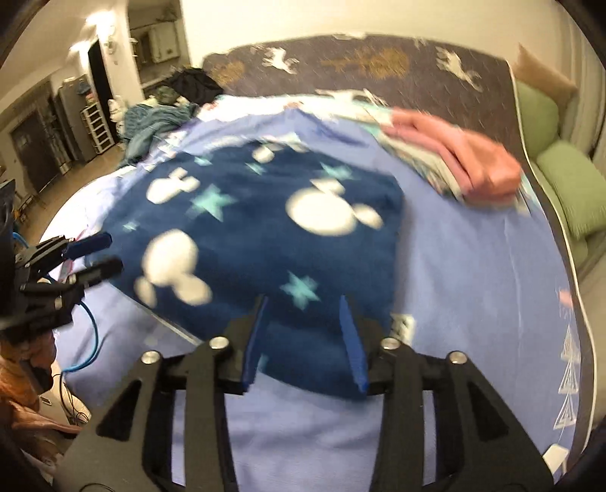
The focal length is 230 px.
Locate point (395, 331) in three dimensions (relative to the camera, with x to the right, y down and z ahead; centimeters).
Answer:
(8.3, 8.3, 18.8)

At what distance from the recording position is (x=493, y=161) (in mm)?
313

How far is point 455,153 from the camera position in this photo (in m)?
0.294

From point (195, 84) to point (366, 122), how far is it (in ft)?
3.496

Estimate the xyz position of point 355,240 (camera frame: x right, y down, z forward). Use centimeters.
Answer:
(4.8, 0.1, 21.2)

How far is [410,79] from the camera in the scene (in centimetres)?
80.8

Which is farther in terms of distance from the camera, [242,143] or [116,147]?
[116,147]

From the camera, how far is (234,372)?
6.7 centimetres

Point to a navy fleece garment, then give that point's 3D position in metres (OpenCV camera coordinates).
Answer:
[265, 227], at (-0.037, -0.012, 0.220)

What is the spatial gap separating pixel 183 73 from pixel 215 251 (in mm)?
1513

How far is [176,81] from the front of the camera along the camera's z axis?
1026 millimetres

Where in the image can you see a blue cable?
[96, 337]

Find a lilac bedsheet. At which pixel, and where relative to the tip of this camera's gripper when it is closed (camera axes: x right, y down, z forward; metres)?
(473, 284), offset (0.200, 0.016, 0.088)

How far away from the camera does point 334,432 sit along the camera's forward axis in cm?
13.0

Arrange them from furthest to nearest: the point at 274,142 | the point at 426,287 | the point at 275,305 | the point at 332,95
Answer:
the point at 332,95
the point at 274,142
the point at 426,287
the point at 275,305

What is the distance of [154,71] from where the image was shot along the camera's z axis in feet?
7.743

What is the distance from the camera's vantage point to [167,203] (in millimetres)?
270

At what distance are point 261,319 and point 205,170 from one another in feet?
0.958

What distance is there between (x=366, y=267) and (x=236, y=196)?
0.160 meters

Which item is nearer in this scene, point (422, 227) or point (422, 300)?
point (422, 300)
